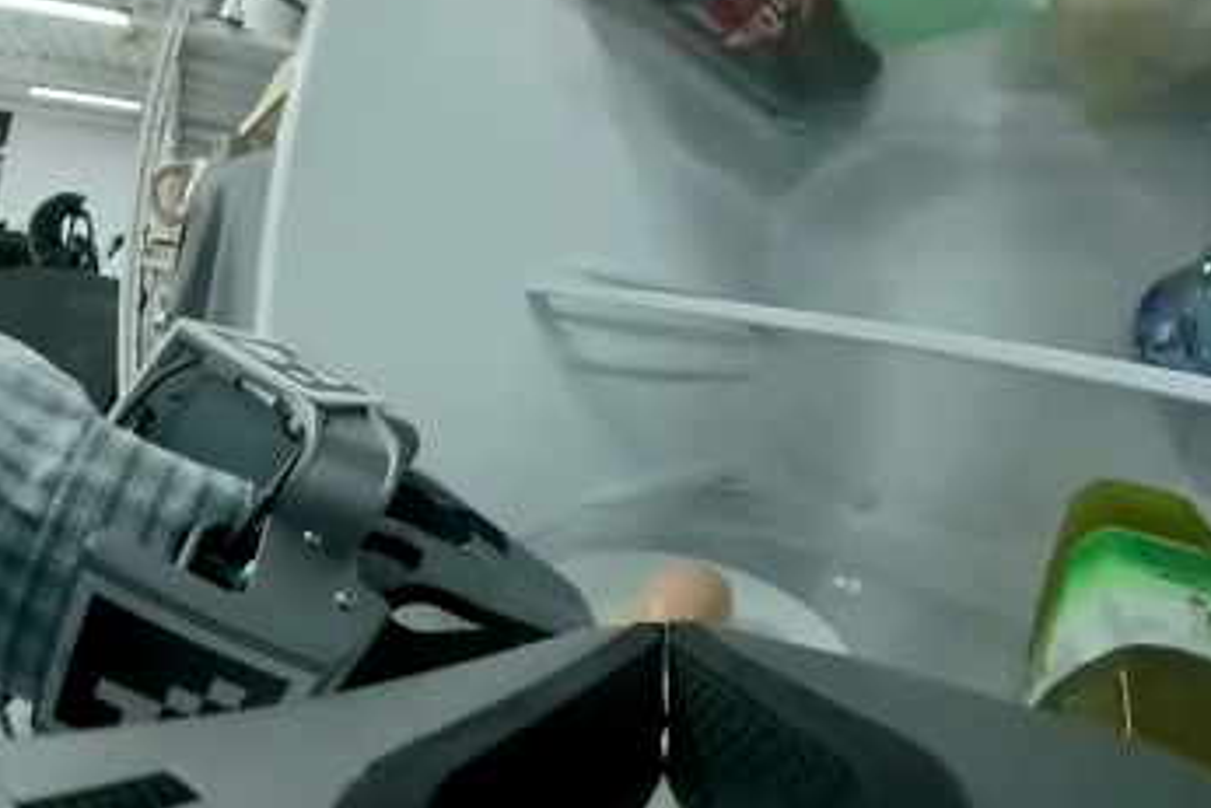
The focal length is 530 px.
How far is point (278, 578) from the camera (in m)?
0.102
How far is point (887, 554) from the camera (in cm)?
43.2
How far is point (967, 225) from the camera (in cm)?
39.4
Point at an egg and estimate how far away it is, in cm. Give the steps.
Location: (680, 592)
Endpoints: (644, 589), (731, 596)
Apparent span = √((731 − 644)² + (596 − 589)²) = 87 px
Actual span ≈ 3.7 cm
Depth = focal length × actual span / apparent span = 530 × 3.7 / 87 = 22.5 cm
